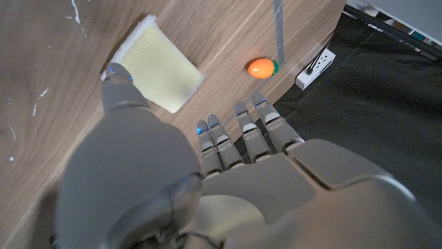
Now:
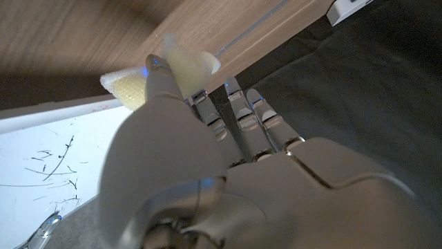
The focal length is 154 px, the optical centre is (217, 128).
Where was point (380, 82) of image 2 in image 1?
[359, 122]
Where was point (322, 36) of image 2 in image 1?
[298, 97]
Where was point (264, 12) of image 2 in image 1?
[246, 98]
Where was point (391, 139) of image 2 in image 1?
[393, 168]
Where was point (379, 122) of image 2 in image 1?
[374, 155]
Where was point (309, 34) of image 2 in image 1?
[287, 98]
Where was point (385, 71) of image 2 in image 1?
[358, 113]
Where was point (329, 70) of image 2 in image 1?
[313, 120]
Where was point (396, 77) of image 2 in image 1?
[369, 115]
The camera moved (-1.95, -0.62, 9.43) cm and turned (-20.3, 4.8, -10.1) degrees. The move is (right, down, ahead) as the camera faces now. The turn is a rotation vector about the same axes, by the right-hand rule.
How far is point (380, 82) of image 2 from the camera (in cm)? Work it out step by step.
In image 1: (359, 122)
Lens distortion: small
Without the rotation = (359, 122) rotated by (20.3, -4.8, 10.1) degrees = (346, 91)
Disparity in x = 346 - 380 = -34 px
Pixels from centre = 346 - 217 = 129 px
Depth = (focal length * move right - pixels from centre * move ahead) / disparity = (154 * (-1.95) - 129 * 9.43) / (-34) = (-300.3 - 1216.47) / (-34) = -1516.77 / (-34) = 44.6 cm
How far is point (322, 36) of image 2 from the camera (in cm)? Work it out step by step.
In image 1: (298, 97)
Lens distortion: small, but non-square pixels can throw off triangulation
Estimated depth ~ 49.5 cm
